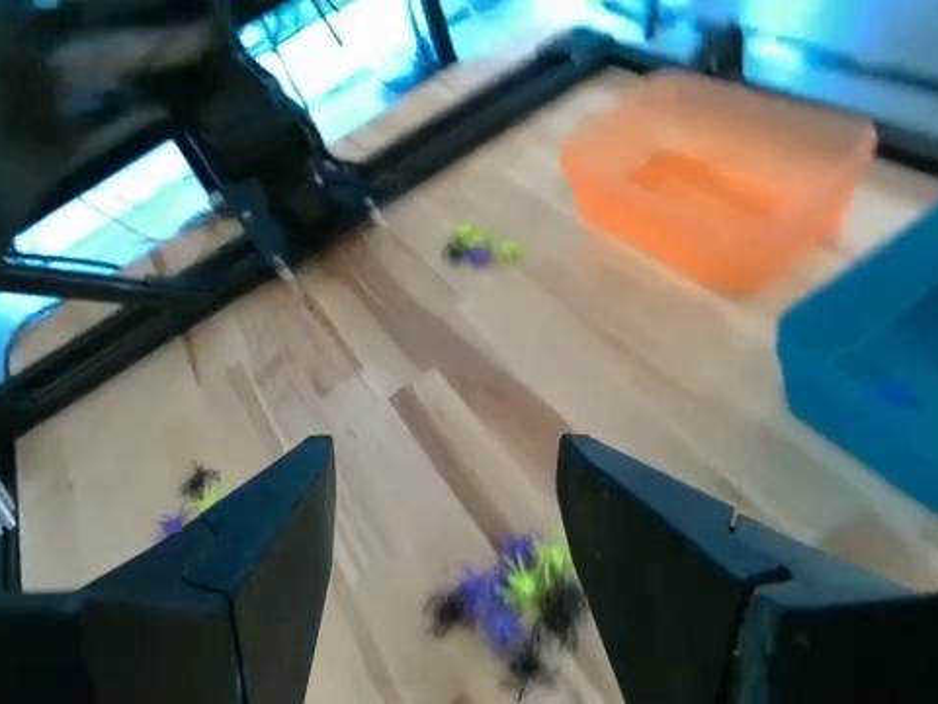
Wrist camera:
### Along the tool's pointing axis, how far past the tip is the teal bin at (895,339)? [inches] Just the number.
10.4

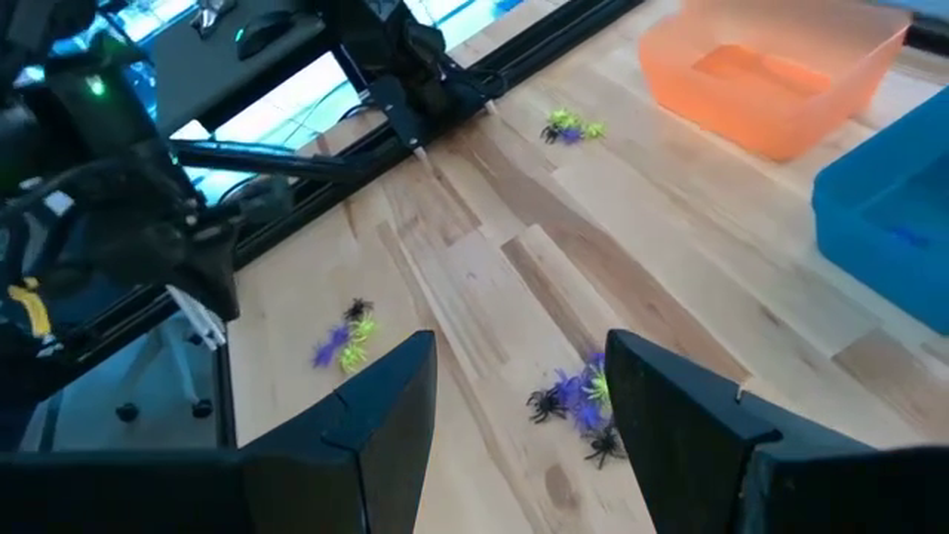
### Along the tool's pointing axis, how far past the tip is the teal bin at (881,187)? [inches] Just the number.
10.3

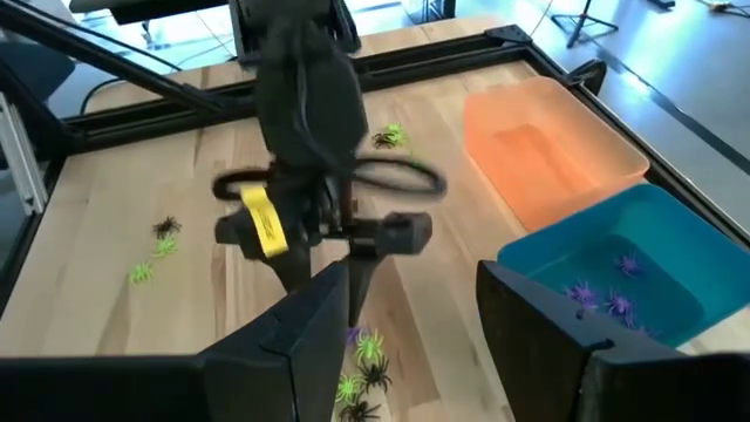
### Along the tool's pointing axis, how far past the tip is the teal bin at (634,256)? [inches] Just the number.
9.7

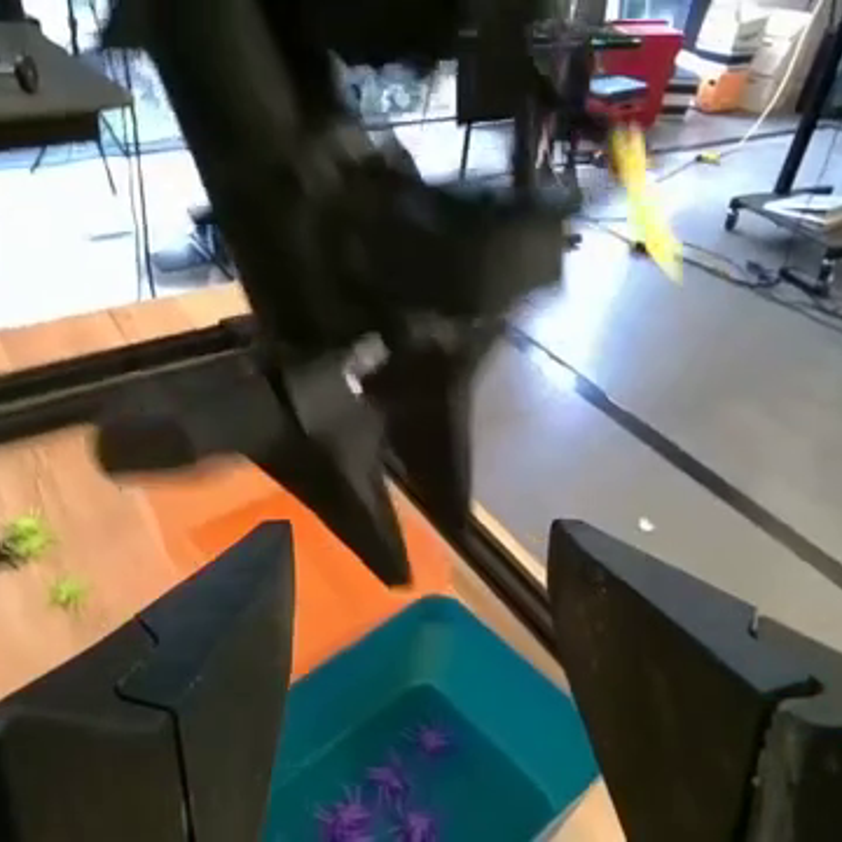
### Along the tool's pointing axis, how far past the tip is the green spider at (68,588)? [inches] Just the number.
12.8

